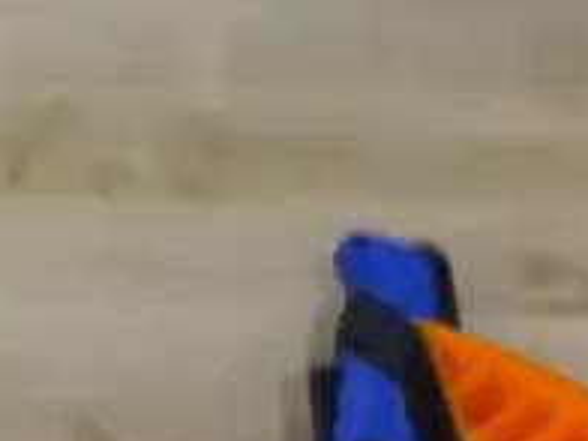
- Where along the depth axis is pixel [298, 364], counting from the camera (inches)?
- Pixel [298, 364] sits about 16.9 inches away.
- How far off is pixel [370, 310] from whoever took this picture (inches)?
- Estimated at 16.0 inches.
- Work out how far pixel [313, 253] is from the camera's viewpoint. (Unit: inches)
- About 17.7 inches.
